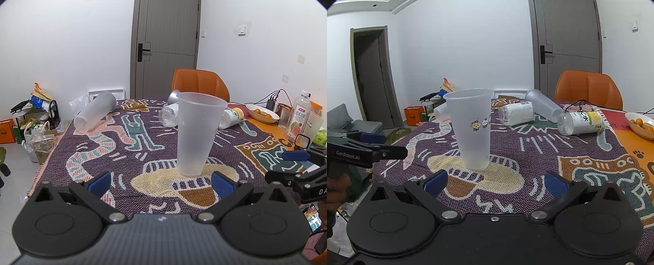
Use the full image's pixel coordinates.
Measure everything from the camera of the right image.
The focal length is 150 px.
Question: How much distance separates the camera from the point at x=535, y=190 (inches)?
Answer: about 9.5 in

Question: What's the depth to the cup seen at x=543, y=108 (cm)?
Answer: about 48.8 cm

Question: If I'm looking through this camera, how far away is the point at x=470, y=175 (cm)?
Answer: about 28.9 cm

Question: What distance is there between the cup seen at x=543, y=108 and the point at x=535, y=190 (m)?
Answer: about 0.323 m

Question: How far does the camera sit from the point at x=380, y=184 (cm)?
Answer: about 7.3 cm

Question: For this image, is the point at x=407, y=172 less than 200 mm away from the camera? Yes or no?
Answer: no

